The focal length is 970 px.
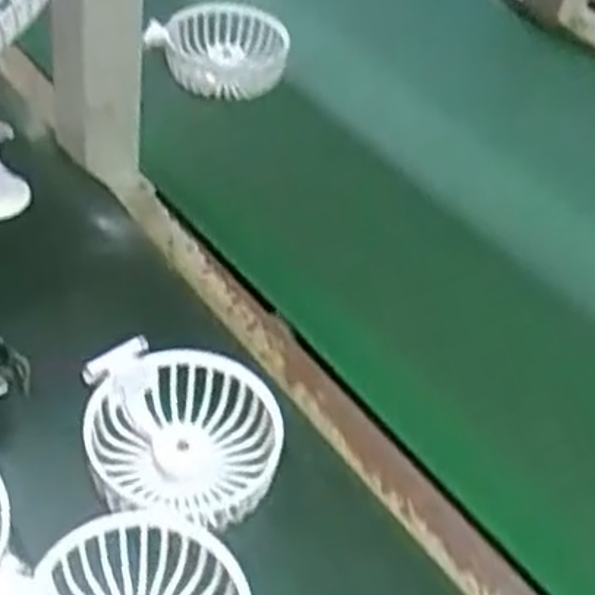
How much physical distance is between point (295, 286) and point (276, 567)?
282 millimetres

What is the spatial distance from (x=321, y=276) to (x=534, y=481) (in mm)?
202

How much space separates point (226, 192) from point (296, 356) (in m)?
0.22

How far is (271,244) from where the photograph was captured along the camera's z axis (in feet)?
2.28

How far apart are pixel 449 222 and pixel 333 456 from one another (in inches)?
8.93

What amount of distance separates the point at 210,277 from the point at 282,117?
0.19 meters

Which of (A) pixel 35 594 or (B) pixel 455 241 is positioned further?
(B) pixel 455 241

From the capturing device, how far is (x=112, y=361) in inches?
18.31

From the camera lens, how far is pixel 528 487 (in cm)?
55.9

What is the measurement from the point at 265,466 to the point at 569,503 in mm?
181

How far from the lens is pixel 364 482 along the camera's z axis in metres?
0.48

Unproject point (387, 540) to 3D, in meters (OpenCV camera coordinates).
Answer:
(0.040, 0.110, 0.454)

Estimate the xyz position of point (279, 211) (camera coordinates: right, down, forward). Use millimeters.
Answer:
(-14, -62, 695)

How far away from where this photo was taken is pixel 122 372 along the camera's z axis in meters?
0.47

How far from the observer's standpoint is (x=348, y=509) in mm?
462

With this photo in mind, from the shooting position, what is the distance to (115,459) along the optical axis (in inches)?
17.79

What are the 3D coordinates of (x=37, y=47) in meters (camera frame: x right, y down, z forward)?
(-0.180, -0.173, 0.653)

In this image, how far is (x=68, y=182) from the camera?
1.917 ft

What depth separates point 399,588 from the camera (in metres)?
0.44

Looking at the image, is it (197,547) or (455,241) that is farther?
(455,241)
